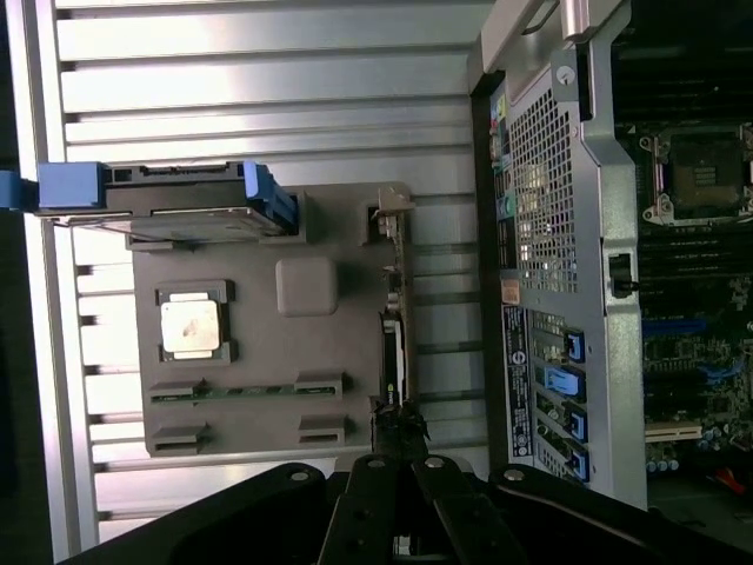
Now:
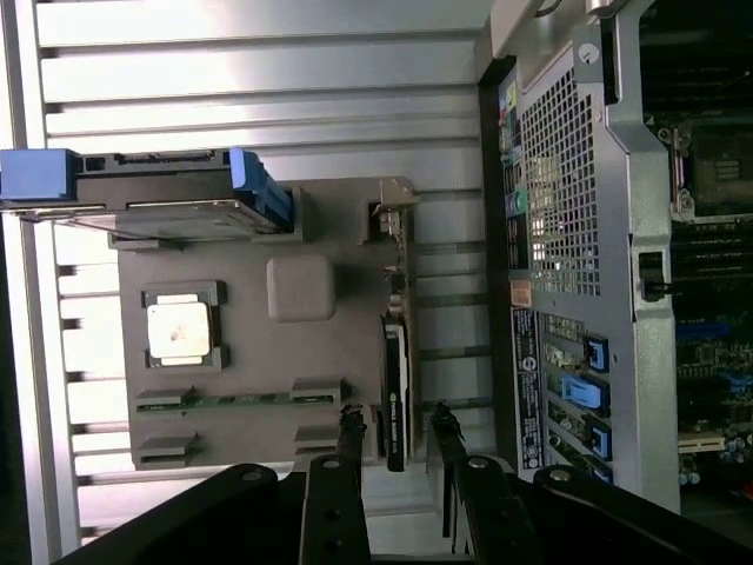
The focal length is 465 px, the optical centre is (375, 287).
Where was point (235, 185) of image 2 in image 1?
[249, 194]
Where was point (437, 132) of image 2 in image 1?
[432, 140]
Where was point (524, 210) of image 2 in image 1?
[512, 213]
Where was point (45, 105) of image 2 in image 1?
[64, 115]
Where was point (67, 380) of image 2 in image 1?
[85, 373]
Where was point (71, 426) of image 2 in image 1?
[88, 417]
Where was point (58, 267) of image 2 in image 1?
[76, 267]
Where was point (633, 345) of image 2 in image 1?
[604, 337]
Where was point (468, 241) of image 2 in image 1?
[462, 243]
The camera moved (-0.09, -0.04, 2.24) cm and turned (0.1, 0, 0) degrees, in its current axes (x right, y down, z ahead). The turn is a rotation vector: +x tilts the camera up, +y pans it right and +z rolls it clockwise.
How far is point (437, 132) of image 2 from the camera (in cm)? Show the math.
In image 1: (432, 140)
Lens distortion: small
With the camera's turn undone = (432, 140) rotated by (-0.1, 0, 0) degrees = (432, 141)
Shift in y = 141 - 132 = 9 px, too small to triangulate
Depth ~ 34.8 cm
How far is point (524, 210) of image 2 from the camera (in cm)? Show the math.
In image 1: (512, 213)
Lens distortion: small
With the camera's turn undone = (512, 213) rotated by (-0.1, 0, 0) degrees = (512, 214)
Shift in x = 512 - 524 = -12 px
Pixels from centre = 512 - 375 = 137 px
Depth = (focal length * move right - pixels from centre * move ahead) / shift = (465 * (-0.09) - 137 * 2.24) / (-12) = (-41.85 - 306.88) / (-12) = -348.73 / (-12) = 29.1 cm
